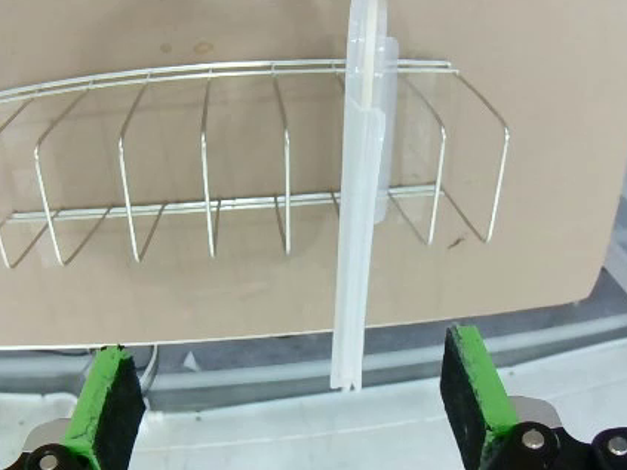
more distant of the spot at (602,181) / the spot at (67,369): spot at (67,369)
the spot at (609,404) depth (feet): 5.1
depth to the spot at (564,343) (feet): 5.7
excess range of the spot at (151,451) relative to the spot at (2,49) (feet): 4.0
